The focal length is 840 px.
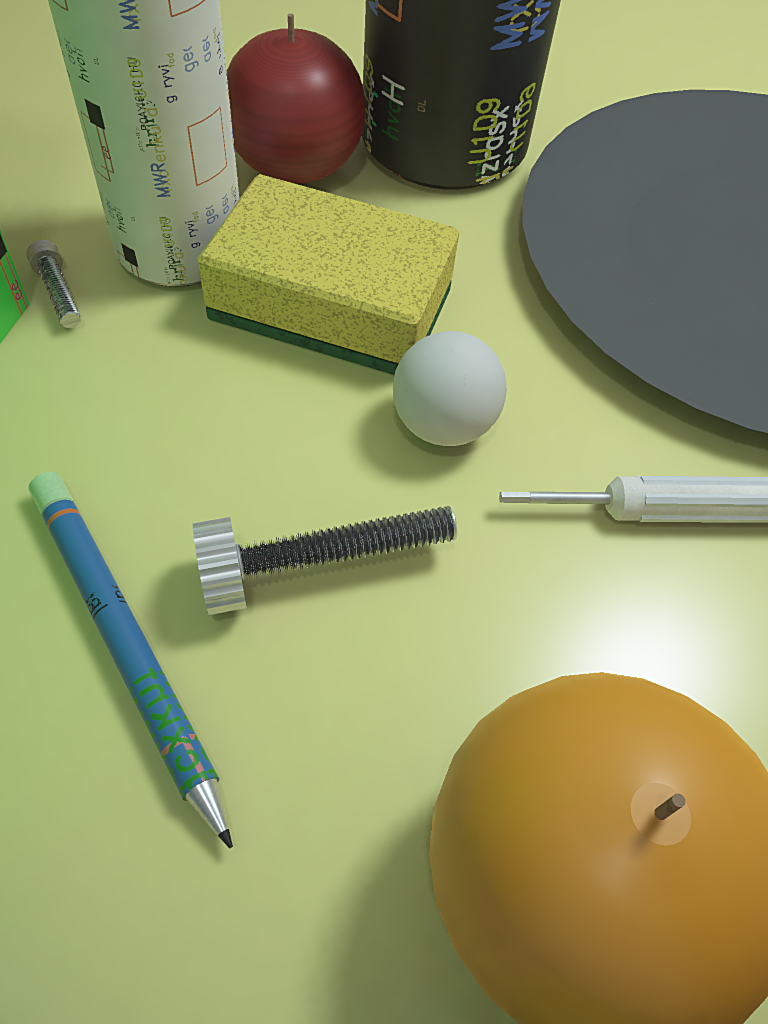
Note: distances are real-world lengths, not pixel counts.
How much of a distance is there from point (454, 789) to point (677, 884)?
1.96 inches

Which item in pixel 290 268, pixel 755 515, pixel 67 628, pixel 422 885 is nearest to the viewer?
pixel 422 885

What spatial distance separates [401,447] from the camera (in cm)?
30.6

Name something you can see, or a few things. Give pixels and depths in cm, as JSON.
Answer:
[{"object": "ball", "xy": [449, 388], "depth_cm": 27.6}]

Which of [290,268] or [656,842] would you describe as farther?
[290,268]

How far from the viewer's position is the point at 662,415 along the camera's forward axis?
321 millimetres

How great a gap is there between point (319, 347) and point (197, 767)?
0.166 m

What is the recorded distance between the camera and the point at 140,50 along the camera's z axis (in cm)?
26.0

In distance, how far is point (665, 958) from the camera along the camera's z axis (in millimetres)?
157

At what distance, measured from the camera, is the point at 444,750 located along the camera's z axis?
247mm

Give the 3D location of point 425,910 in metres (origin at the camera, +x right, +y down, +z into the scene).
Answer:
(0.011, 0.106, 0.223)

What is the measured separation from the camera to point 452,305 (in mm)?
347

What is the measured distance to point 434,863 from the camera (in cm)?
19.2

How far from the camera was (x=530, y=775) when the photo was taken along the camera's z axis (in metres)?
0.175

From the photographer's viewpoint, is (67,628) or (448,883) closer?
(448,883)

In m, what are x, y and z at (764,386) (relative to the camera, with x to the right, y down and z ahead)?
(0.143, -0.047, 0.318)

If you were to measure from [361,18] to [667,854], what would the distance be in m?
0.459

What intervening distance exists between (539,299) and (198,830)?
243 mm
